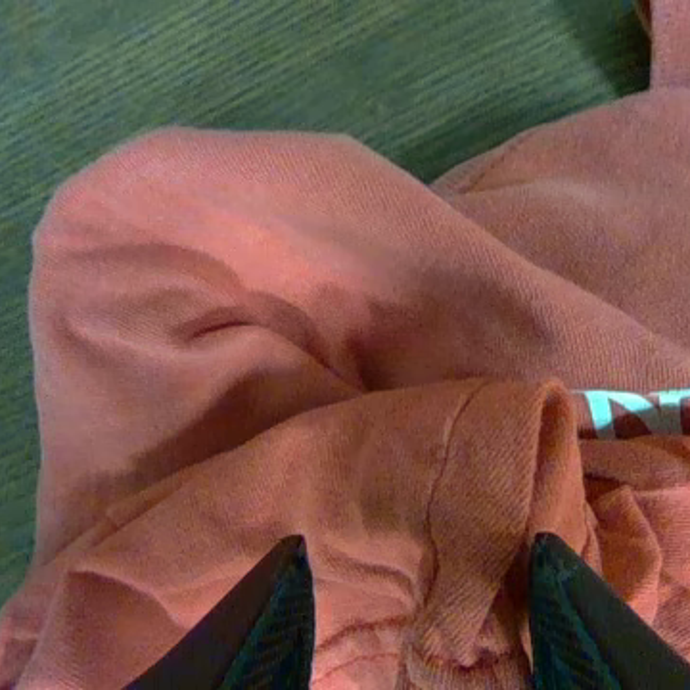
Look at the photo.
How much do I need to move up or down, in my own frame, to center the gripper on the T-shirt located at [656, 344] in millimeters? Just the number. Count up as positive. 24
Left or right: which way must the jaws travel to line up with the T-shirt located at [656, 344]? right
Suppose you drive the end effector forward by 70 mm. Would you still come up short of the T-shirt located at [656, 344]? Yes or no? No.
